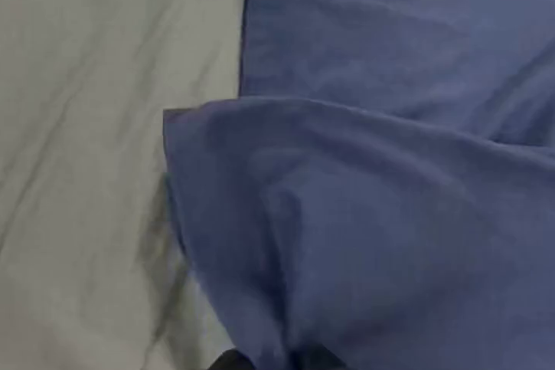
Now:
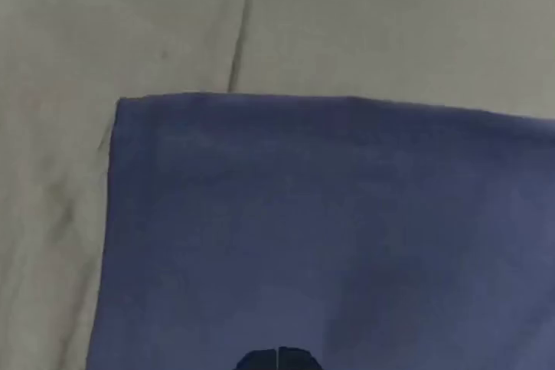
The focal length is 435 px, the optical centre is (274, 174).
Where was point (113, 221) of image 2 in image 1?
[253, 2]
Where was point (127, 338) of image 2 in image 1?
[264, 71]
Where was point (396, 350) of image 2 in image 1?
[463, 113]
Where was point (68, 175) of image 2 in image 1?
out of view
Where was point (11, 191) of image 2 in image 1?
out of view
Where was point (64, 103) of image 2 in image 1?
out of view
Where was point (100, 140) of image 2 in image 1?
out of view
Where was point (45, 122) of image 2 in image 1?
out of view
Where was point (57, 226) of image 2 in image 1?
[205, 1]
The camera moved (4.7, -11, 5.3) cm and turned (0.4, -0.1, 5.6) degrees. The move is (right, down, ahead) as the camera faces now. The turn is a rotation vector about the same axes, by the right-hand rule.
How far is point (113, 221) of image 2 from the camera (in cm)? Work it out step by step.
In image 1: (253, 2)
Lens distortion: too large to triangulate
Estimated depth ≈ 17.4 cm
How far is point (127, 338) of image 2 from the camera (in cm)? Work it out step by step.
In image 1: (264, 71)
Lens distortion: too large to triangulate
Estimated depth ≈ 15.3 cm
